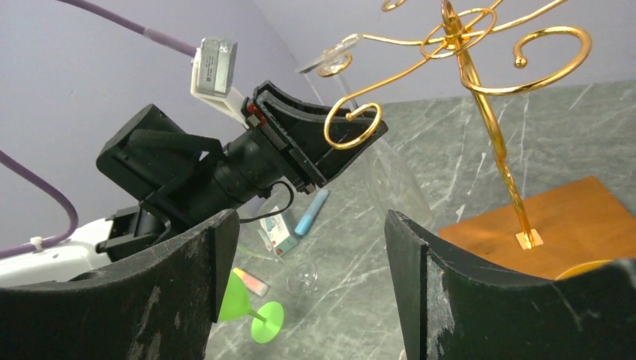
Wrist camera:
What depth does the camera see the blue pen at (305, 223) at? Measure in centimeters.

68.7 cm, roughly.

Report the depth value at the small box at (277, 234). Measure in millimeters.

It's roughly 688 mm from the lens.

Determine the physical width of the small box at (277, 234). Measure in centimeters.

Around 6.2 cm, I'd say.

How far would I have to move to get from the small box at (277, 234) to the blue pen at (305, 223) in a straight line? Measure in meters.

The distance is about 0.065 m.

